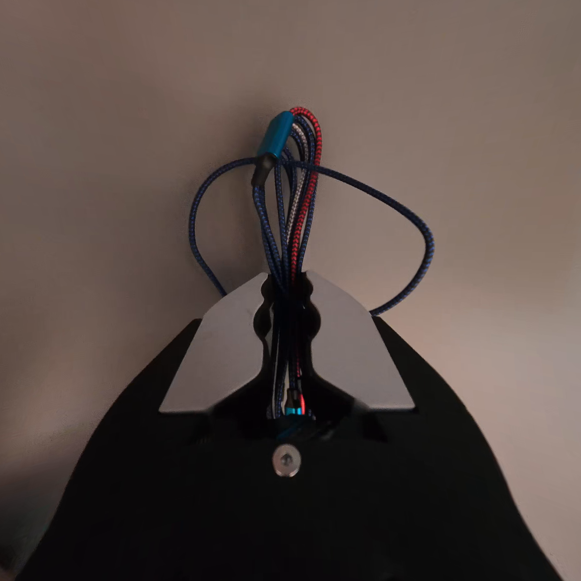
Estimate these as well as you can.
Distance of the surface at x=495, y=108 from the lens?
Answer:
17.6cm
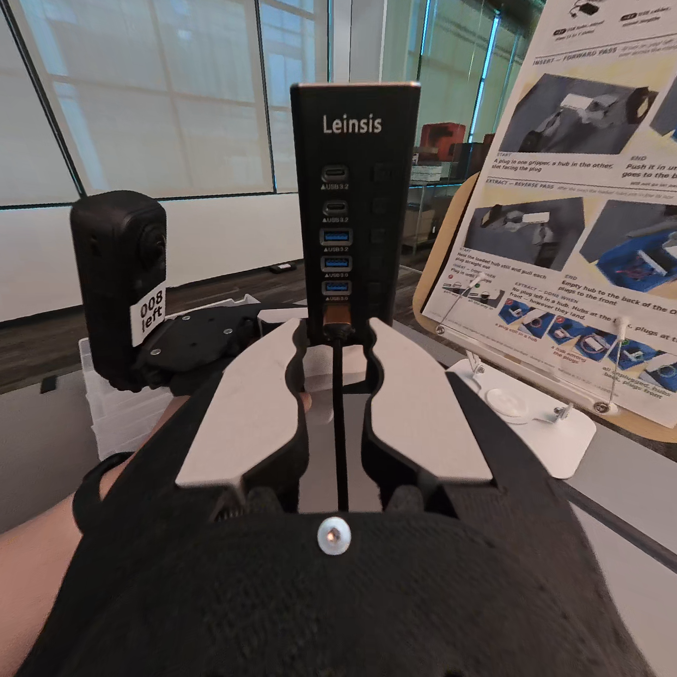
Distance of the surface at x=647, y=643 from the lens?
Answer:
24.6cm
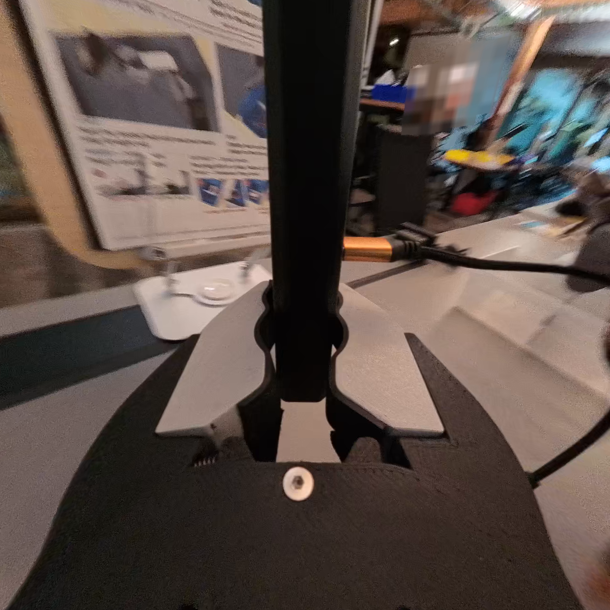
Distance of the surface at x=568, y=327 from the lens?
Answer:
39.4cm
